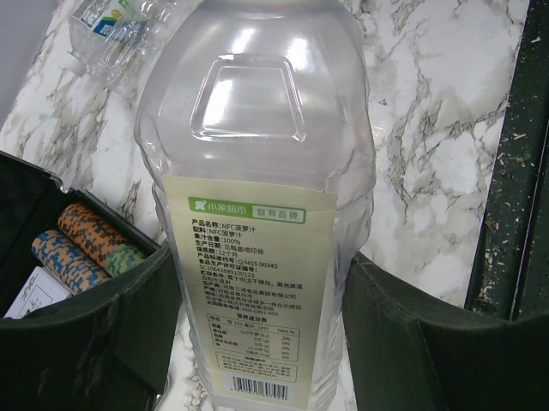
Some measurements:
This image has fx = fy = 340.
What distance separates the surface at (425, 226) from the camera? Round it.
12 in
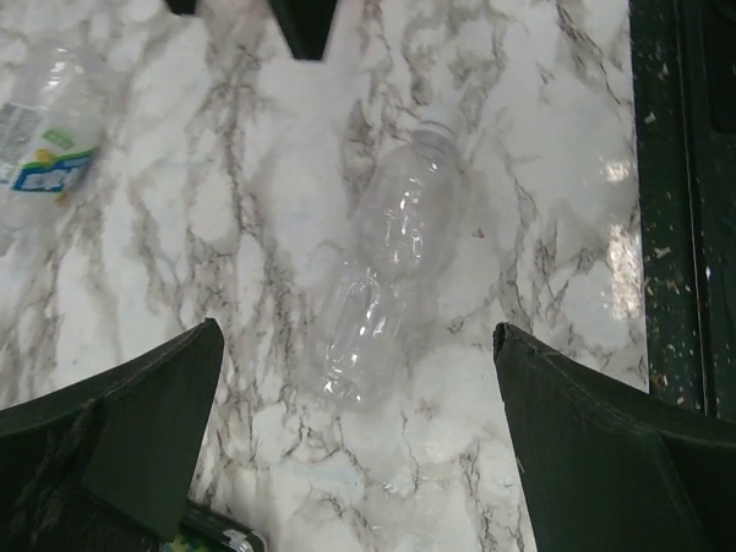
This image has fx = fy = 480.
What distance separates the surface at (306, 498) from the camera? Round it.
13 in
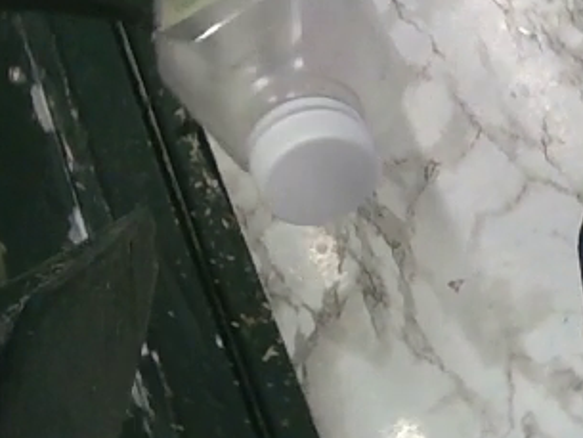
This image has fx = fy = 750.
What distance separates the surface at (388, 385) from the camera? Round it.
17 in
